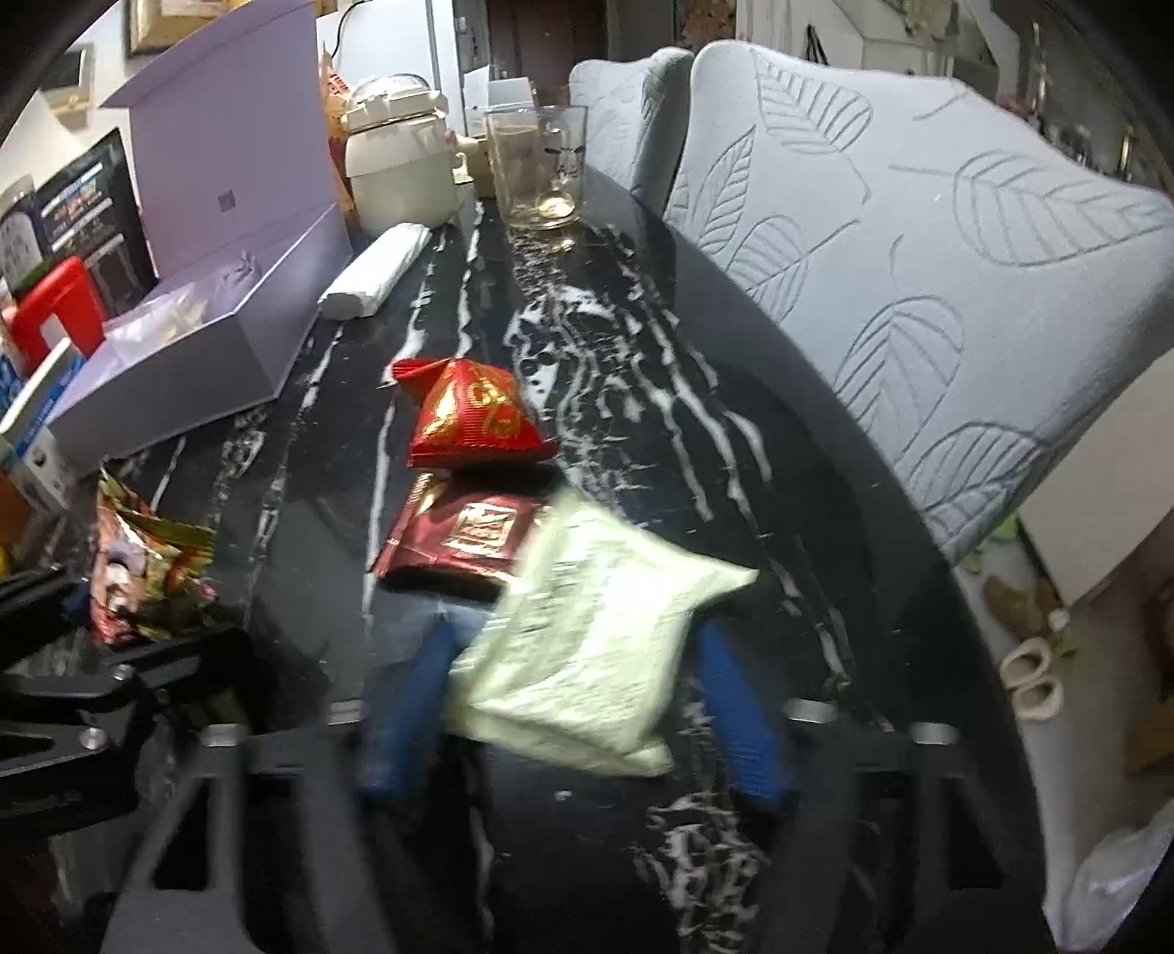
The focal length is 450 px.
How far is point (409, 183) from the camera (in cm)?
29.1
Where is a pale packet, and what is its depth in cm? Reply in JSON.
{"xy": [580, 638], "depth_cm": 11.9}
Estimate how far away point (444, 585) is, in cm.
13.6
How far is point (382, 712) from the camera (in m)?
0.076
